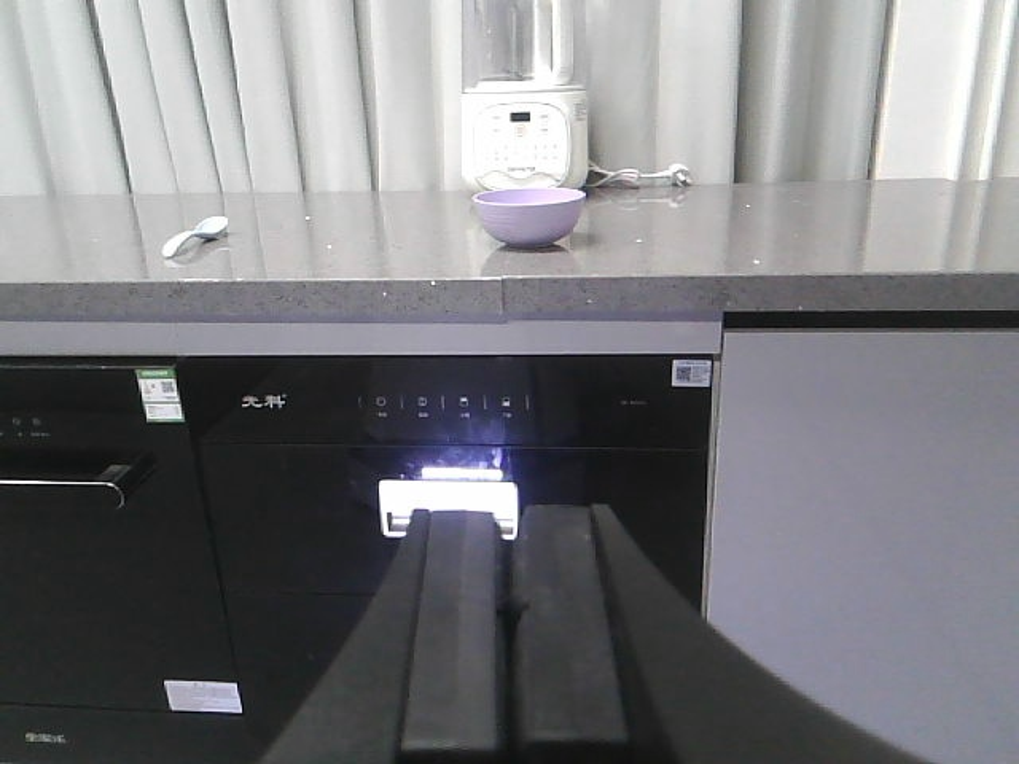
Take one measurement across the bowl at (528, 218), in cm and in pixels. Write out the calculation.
Real span ≈ 11.3 cm
Opposite edges: (482, 220), (579, 216)
Apparent span = √((579 − 482)² + (220 − 216)²) = 97 px
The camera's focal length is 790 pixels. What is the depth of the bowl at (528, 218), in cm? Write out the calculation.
Distance from the camera = focal length × real span ÷ apparent span = 790 × 11.3 ÷ 97 = 92.0 cm
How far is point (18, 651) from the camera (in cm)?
105.6
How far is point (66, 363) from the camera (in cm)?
90.3
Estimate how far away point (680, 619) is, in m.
0.086
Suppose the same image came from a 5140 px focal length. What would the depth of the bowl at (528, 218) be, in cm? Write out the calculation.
Distance from the camera = focal length × real span ÷ apparent span = 5140 × 11.3 ÷ 97 = 598.8 cm
